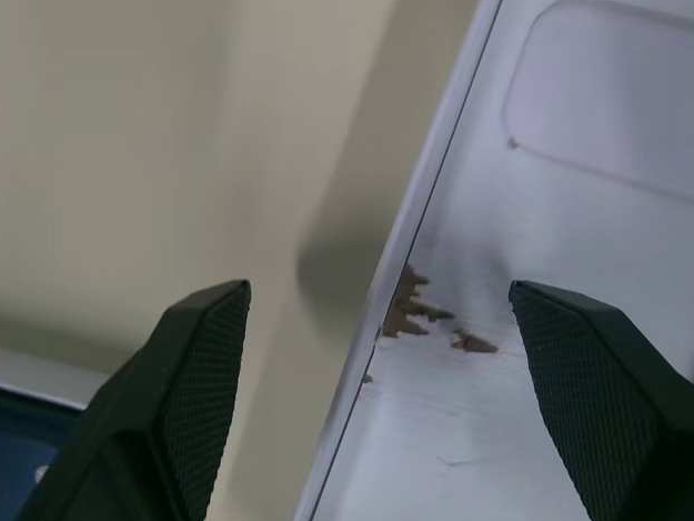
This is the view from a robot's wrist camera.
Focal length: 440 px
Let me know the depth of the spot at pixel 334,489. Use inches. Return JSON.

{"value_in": 4.4}

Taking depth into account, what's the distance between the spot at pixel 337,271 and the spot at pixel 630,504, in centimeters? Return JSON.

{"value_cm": 7.9}

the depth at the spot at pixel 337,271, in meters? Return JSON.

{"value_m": 0.120}

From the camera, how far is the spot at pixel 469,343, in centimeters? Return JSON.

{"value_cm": 11.1}

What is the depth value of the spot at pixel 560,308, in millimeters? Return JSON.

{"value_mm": 81}

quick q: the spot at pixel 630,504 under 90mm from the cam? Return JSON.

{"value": true}

